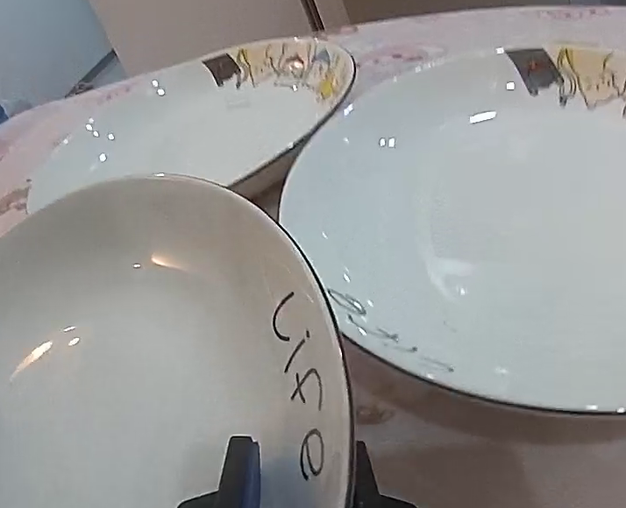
1. What distance separates pixel 174,150 from pixel 93,419 in inches?
8.6
2. How far apart are pixel 231,354 and pixel 188,329 in real space, point to point in inches?
0.8
3. Pixel 14,81 and pixel 531,147: distance in inches?
130.5
4. Pixel 531,147 is it farther from camera than pixel 231,354?
yes
5. ok so pixel 174,150 and pixel 188,329, which one is further away from the camera in this shot
pixel 174,150
6. what depth is pixel 93,419 at
[inches]
6.4
7. Work out how far pixel 108,274 is from the camera's viewpoint. [inches]
7.3
